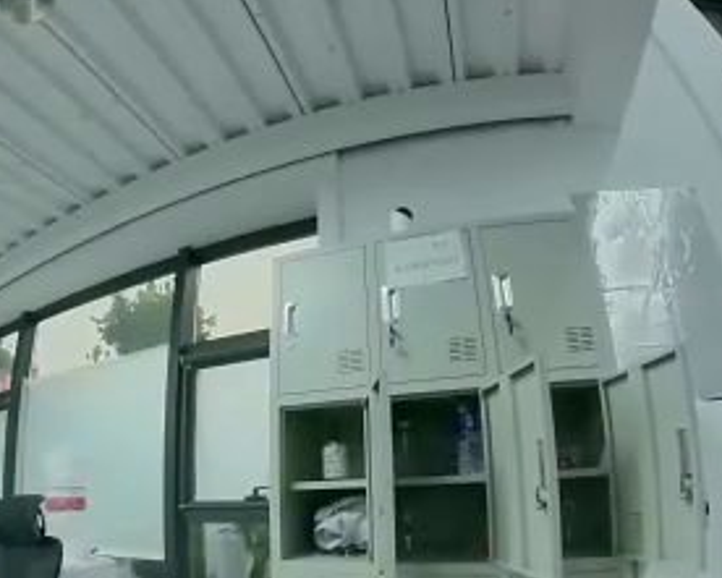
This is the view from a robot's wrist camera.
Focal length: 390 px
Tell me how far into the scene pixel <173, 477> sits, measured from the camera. 1719 mm
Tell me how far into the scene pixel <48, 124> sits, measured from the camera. 1821 mm
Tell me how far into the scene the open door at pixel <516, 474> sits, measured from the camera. 708 mm
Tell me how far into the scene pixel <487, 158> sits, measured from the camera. 1846 mm
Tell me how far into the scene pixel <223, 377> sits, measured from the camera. 1984 mm
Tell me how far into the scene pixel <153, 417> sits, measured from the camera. 2020 mm
